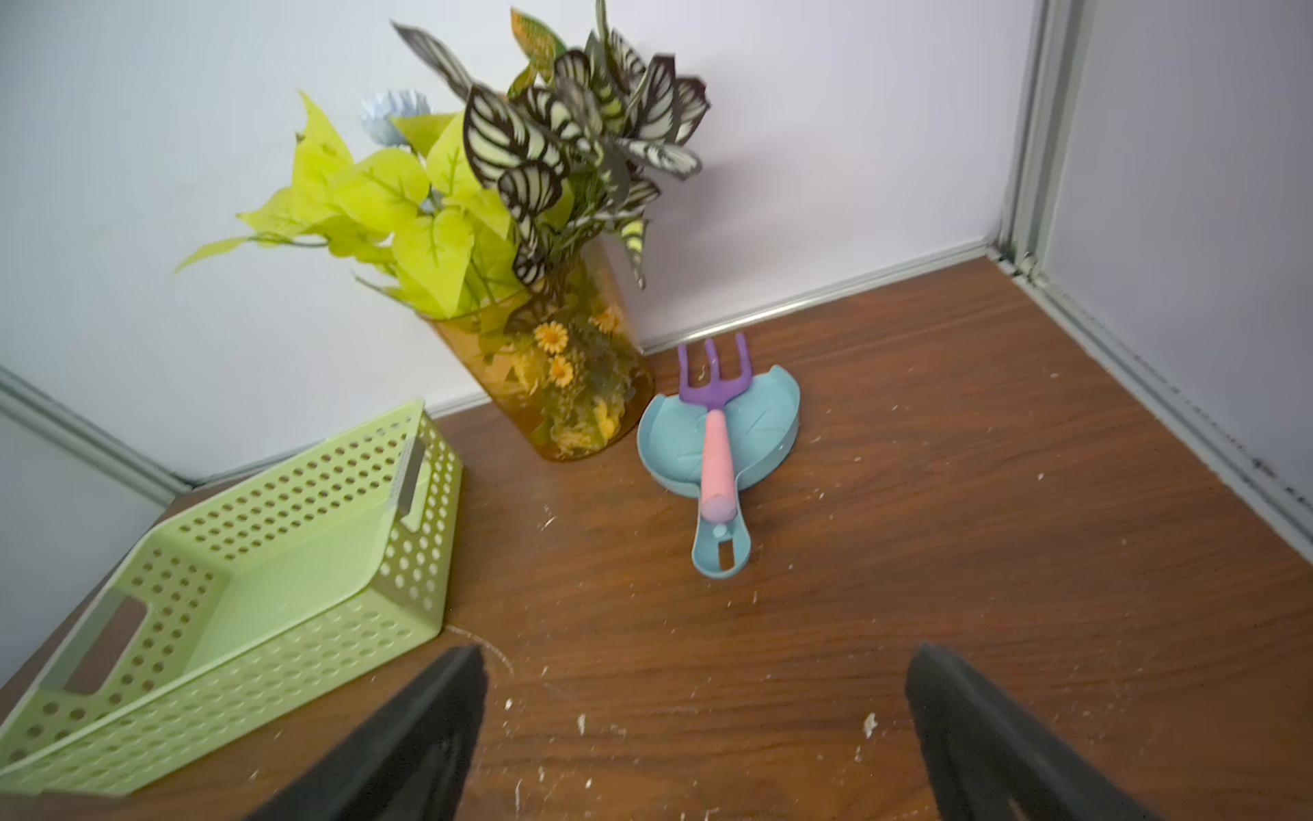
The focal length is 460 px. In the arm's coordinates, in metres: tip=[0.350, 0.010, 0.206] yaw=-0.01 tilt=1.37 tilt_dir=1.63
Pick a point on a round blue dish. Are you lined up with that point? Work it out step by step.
Round blue dish: at (768, 420)
Where the gripper would land if lowered straight down: below the image
Gap right in the image ≈ 0.016 m
Gap up in the image ≈ 0.263 m
Image right, in the arm's axes = (cos(yaw), sin(yaw)) = (cos(-0.01), sin(-0.01)) = (1.000, -0.010)
Image up, in the arm's axes = (-sin(yaw), cos(yaw)) = (0.010, 1.000)
Move = gap right · image right + gap up · image up = 0.016 · (1.000, -0.010) + 0.263 · (0.010, 1.000) = (0.019, 0.263) m
Goal = tip + move = (0.350, 0.010) + (0.019, 0.263) = (0.369, 0.273) m
Length of the move = √(0.019² + 0.263²) = 0.264 m
Lined up (within 0.02 m)? 0.264 ≥ 0.02, so no
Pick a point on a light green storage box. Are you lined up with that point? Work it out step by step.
Light green storage box: at (284, 639)
Where the gripper would land if lowered straight down: below the image
Gap right in the image ≈ -0.324 m
Gap up in the image ≈ 0.109 m
Image right, in the arm's axes = (cos(yaw), sin(yaw)) = (cos(-0.01), sin(-0.01)) = (1.000, -0.010)
Image up, in the arm's axes = (-sin(yaw), cos(yaw)) = (0.010, 1.000)
Move = gap right · image right + gap up · image up = -0.324 · (1.000, -0.010) + 0.109 · (0.010, 1.000) = (-0.323, 0.112) m
Goal = tip + move = (0.350, 0.010) + (-0.323, 0.112) = (0.027, 0.122) m
Length of the move = √((-0.323)² + 0.112²) = 0.342 m
Lined up (within 0.02 m)? 0.342 ≥ 0.02, so no
